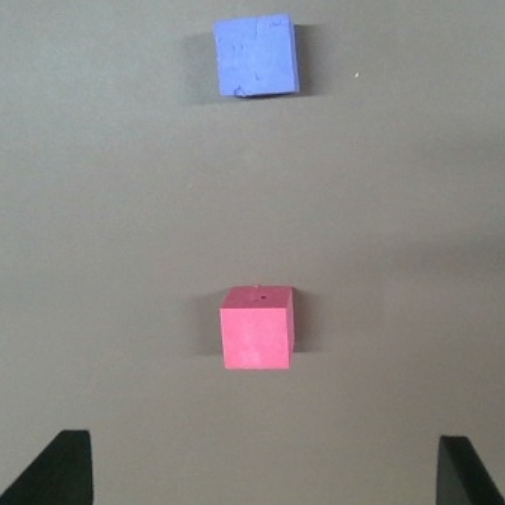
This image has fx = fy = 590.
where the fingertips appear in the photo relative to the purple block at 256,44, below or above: Below.
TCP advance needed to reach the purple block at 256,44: 318 mm.
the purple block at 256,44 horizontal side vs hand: Left.
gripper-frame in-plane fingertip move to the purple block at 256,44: Left by 27 mm and up by 196 mm.
